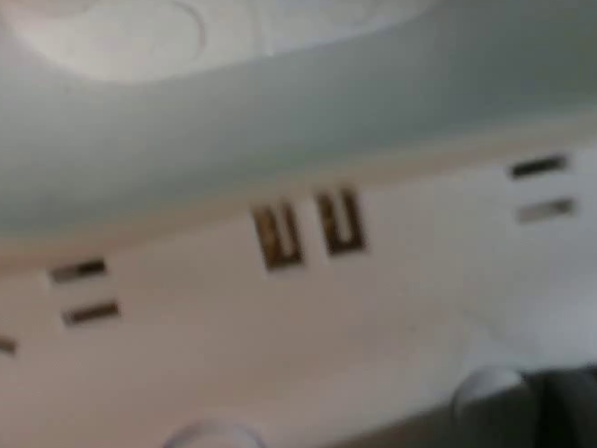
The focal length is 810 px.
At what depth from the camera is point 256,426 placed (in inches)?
4.67

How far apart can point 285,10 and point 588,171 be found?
0.05m

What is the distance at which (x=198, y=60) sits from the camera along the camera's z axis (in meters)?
0.10

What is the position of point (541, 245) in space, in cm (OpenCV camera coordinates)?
(3.4, 0.3, 11.5)

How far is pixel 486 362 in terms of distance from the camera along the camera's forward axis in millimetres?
119

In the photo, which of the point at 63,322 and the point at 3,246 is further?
the point at 63,322

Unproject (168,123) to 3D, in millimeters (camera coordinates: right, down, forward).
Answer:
(-15, -12, 96)

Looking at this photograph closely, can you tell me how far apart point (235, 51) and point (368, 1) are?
0.02m

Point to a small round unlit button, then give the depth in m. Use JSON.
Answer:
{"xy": [485, 387], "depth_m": 0.119}

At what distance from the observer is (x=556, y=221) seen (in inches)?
4.49

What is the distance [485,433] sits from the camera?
122 millimetres

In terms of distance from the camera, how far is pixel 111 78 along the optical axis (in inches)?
4.10

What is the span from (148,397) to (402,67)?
0.06 m

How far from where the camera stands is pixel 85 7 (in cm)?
10.2

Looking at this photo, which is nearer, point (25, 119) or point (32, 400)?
point (25, 119)

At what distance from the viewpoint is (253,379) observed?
0.381ft
